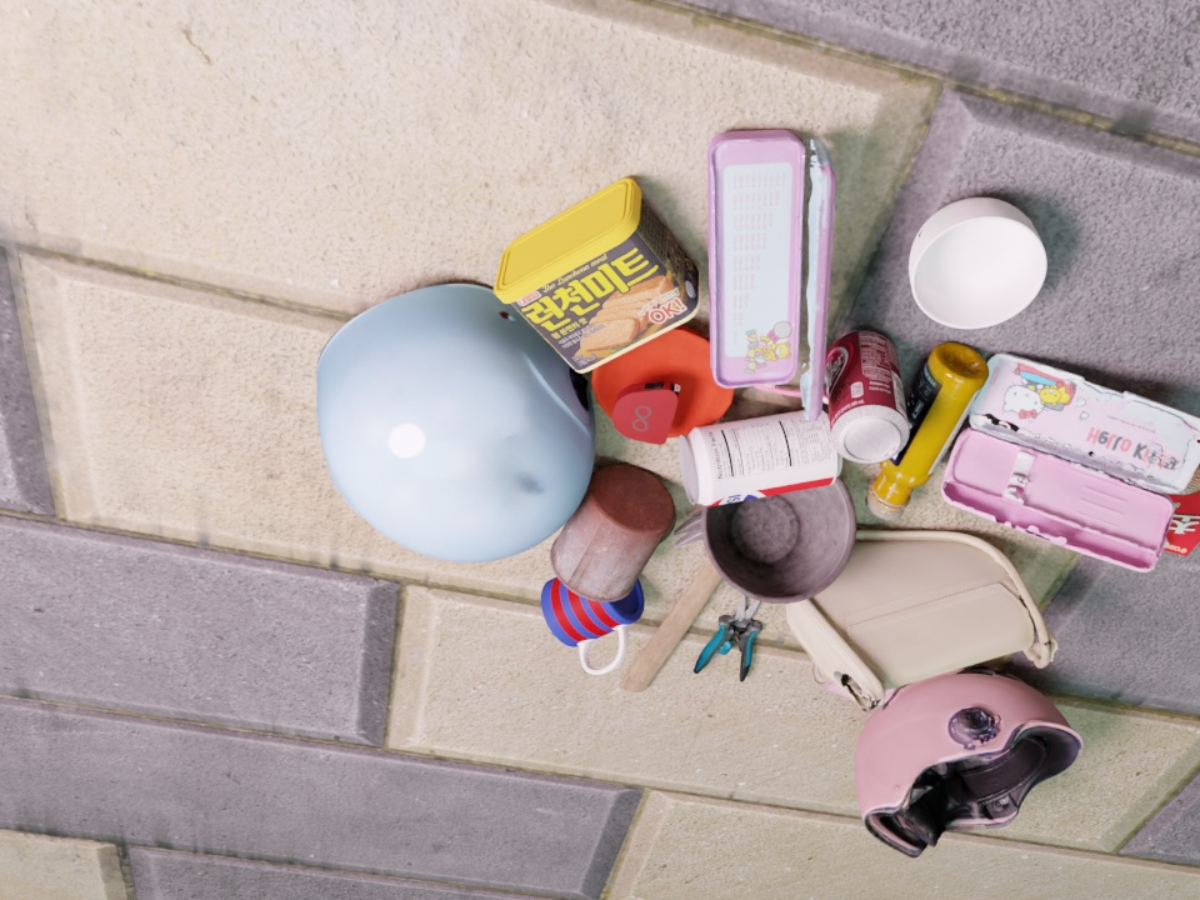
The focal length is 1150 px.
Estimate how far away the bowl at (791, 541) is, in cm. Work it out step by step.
Endpoints: (709, 558), (856, 526)
Actual size ~ 14.1 cm
Apparent size = sqrt((856 - 709)**2 + (558 - 526)**2) = 150 px
Distance = focal length * actual size / apparent size = 1150 * 14.1 / 150 = 108.1 cm
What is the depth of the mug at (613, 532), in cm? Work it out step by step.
Endpoints: (649, 470), (578, 594)
Actual size ~ 13.7 cm
Apparent size = sqrt((649 - 578)**2 + (594 - 470)**2) = 143 px
Distance = focal length * actual size / apparent size = 1150 * 13.7 / 143 = 110.2 cm
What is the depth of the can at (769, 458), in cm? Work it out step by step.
Endpoints: (680, 470), (832, 442)
Actual size ~ 13.6 cm
Apparent size = sqrt((832 - 680)**2 + (470 - 442)**2) = 155 px
Distance = focal length * actual size / apparent size = 1150 * 13.6 / 155 = 100.9 cm
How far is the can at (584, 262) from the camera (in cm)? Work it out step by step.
Endpoints: (523, 318), (673, 232)
Actual size ~ 13.7 cm
Apparent size = sqrt((673 - 523)**2 + (318 - 232)**2) = 173 px
Distance = focal length * actual size / apparent size = 1150 * 13.7 / 173 = 91.1 cm
